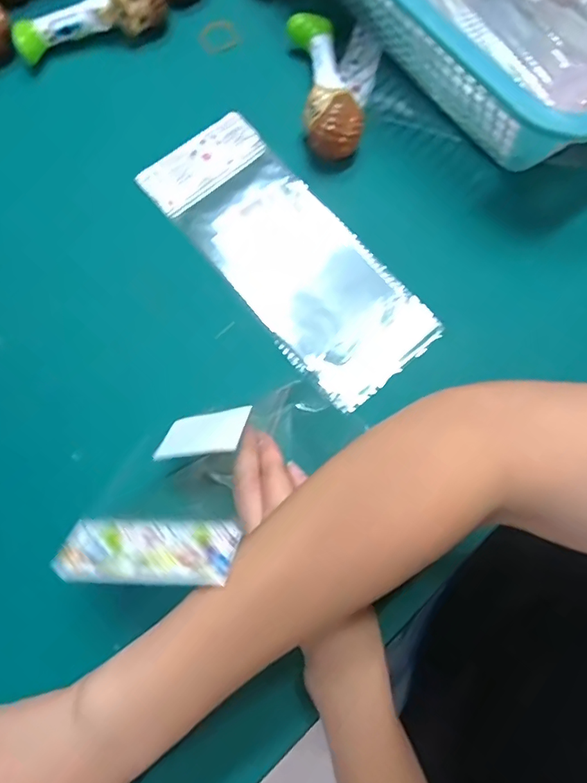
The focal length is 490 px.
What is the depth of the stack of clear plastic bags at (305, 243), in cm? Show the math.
Edges: (179, 146), (399, 373)
Actual size ≈ 24.3 cm
Size in pixels = √((399 − 179)² + (373 − 146)²) = 316 px
Depth = focal length × actual size ÷ size in pixels = 490 × 24.3 ÷ 316 = 37.7 cm
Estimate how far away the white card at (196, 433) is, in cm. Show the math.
Edges: (153, 459), (251, 406)
Actual size ≈ 7.0 cm
Size in pixels = √((251 − 153)² + (459 − 406)²) = 111 px
Depth = focal length × actual size ÷ size in pixels = 490 × 7.0 ÷ 111 = 30.9 cm
